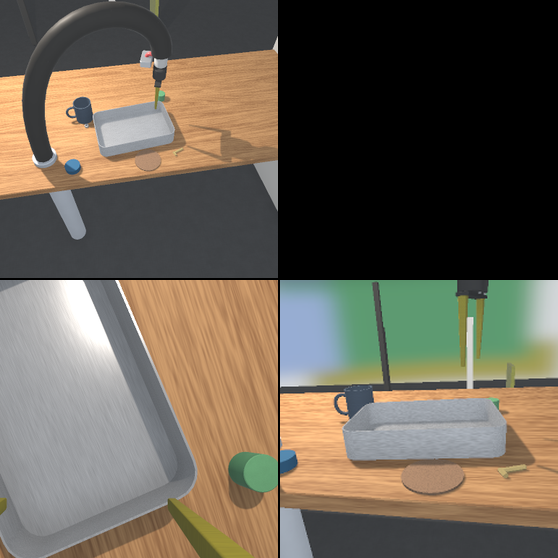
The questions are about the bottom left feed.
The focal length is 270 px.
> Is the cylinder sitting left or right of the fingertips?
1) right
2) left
1) right
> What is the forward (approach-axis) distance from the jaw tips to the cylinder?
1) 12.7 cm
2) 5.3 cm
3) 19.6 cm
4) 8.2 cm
1) 12.7 cm
